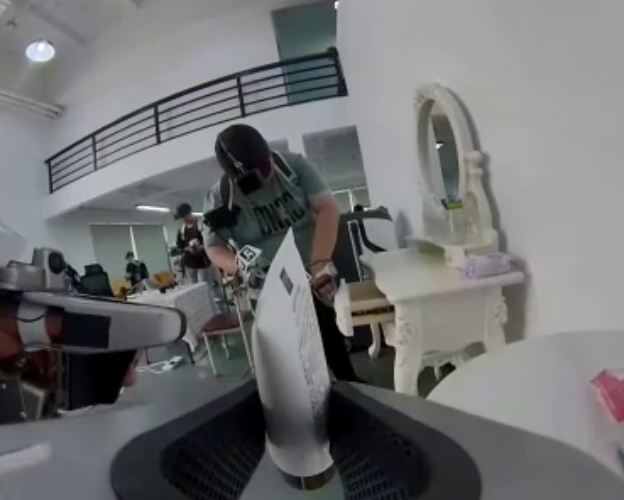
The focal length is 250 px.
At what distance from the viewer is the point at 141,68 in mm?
3643

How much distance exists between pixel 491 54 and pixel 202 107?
4.197 meters

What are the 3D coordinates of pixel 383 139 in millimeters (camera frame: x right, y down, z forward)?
(649, -1015, 2217)

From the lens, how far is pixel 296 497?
770 mm

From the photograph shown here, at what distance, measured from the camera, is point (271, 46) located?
138.34 inches

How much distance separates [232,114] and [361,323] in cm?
392.6

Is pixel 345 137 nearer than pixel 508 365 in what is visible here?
No

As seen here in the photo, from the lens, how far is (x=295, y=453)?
8.9 centimetres

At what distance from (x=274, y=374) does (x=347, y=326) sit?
2.967ft

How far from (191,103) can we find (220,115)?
60.1 cm

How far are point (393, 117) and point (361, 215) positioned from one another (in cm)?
80.4

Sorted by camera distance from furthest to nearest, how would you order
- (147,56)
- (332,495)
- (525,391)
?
1. (147,56)
2. (332,495)
3. (525,391)

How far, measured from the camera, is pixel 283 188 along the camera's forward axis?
1101mm

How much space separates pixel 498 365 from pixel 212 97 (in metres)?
4.679

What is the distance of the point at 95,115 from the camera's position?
3.803m

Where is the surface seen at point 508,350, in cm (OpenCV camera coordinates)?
(33.4, 16.6, 35.5)

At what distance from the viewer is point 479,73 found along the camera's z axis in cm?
74.9

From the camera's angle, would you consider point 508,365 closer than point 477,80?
Yes

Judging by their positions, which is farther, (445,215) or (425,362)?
(445,215)

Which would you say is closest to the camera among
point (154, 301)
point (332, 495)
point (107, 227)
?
point (332, 495)

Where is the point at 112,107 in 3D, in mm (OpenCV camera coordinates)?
(-3737, -2767, 3760)

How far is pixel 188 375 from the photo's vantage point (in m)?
1.866

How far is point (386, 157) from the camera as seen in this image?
223.9 centimetres
